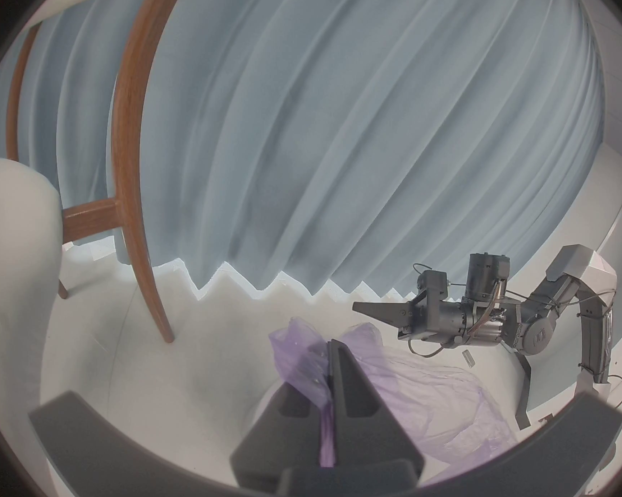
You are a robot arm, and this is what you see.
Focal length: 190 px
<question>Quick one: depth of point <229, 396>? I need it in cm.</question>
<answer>34.3 cm</answer>
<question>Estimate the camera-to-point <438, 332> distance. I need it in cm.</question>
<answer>17.9 cm</answer>
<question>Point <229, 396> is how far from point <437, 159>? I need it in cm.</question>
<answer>83.0 cm</answer>
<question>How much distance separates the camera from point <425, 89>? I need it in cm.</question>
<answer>29.8 cm</answer>
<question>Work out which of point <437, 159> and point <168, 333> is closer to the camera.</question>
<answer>point <168, 333></answer>
